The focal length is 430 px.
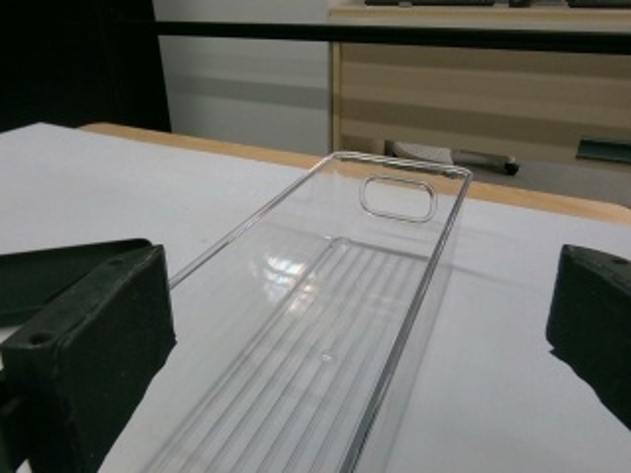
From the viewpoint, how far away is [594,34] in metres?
0.86

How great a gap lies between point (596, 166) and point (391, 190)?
1.15 meters

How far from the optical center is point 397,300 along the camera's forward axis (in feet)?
0.92

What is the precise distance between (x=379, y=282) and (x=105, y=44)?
152.5 cm

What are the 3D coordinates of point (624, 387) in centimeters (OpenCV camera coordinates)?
(5.4, 2.6, 7.3)

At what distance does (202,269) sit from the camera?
7.58 inches

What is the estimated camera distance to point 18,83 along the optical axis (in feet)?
4.35

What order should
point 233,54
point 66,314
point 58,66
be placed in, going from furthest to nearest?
point 233,54
point 58,66
point 66,314

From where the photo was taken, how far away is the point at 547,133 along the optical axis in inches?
50.57

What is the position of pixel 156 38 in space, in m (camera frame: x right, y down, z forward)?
(-0.546, -0.683, 1.476)

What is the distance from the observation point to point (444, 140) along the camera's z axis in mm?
1442

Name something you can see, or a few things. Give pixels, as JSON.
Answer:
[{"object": "clear tray", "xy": [350, 326]}]

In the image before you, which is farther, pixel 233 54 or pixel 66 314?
pixel 233 54

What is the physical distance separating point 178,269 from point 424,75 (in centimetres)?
126.5

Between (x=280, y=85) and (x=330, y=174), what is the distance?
1.38 m

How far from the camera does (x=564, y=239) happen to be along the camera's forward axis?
0.34 m

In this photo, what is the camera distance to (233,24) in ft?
4.03

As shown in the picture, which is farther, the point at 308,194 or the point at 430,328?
the point at 308,194
